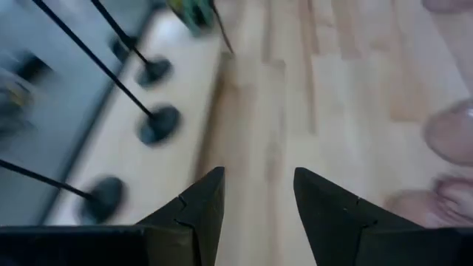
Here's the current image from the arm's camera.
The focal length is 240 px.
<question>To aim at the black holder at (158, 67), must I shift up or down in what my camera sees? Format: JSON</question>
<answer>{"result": "up"}</answer>
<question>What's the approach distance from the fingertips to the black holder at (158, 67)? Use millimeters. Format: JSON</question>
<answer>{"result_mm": 334}</answer>
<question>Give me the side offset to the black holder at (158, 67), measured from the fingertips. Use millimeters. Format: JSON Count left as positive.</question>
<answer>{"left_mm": 151}</answer>
